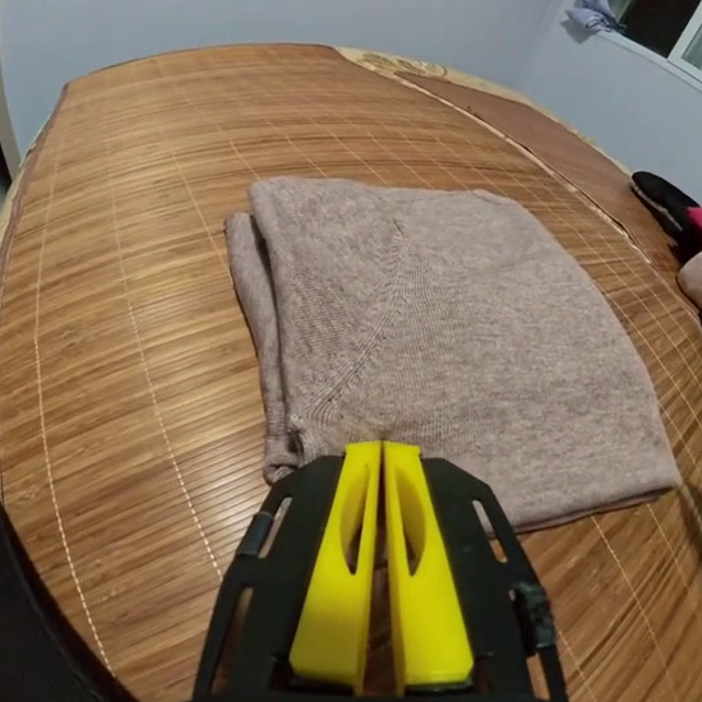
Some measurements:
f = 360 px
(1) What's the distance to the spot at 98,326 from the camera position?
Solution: It's about 8.8 inches away.
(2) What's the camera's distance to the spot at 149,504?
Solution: That's 6.2 inches.
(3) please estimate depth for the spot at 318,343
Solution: Somewhere near 8.1 inches.
